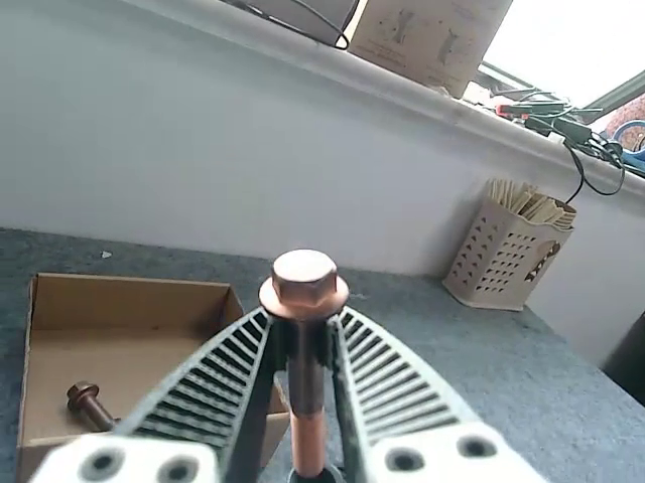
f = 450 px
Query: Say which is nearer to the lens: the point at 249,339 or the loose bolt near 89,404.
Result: point at 249,339
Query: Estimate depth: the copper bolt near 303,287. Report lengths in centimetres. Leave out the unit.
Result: 11.3
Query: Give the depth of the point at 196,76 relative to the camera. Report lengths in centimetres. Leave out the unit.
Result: 44.3
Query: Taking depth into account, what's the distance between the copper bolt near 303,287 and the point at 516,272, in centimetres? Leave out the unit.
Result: 63.5
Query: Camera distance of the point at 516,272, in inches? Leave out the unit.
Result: 26.6
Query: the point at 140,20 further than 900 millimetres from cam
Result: no
